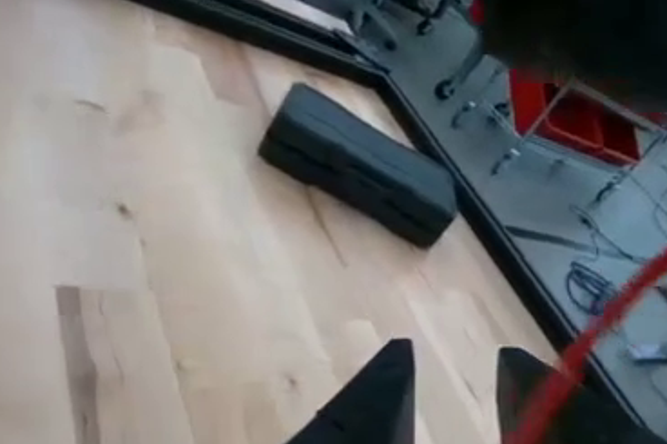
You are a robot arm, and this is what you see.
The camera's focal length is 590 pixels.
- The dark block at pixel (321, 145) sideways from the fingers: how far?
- 7.1 centimetres to the left
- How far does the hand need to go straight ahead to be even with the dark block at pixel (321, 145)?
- 33.8 centimetres
